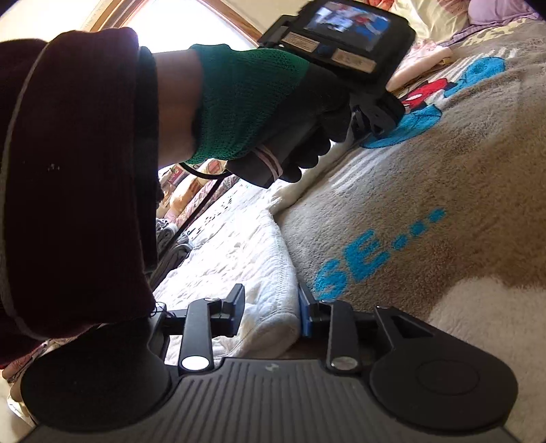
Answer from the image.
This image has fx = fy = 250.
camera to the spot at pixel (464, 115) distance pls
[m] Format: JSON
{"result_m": 0.135}
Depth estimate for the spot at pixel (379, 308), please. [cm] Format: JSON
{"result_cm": 8.1}
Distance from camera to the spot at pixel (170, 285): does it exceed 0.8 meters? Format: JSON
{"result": false}
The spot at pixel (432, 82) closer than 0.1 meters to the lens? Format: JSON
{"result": false}
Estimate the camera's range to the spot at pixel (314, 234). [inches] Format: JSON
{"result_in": 7.6}
